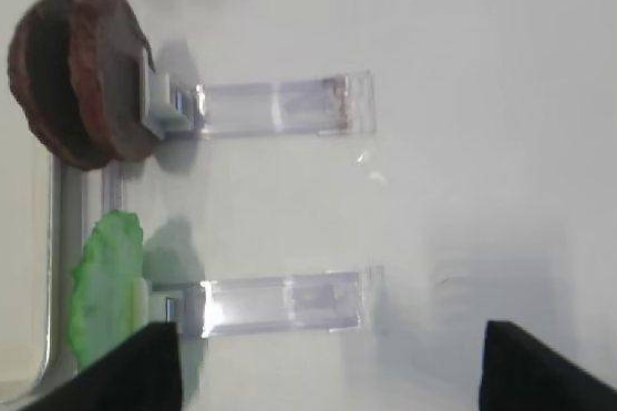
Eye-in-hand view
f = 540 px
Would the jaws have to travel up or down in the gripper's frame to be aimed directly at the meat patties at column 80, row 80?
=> up
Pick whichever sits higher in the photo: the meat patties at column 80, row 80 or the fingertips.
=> the meat patties at column 80, row 80
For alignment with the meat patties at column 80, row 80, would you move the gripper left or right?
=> left
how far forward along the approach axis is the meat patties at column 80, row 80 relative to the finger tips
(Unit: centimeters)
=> roughly 17.2 cm
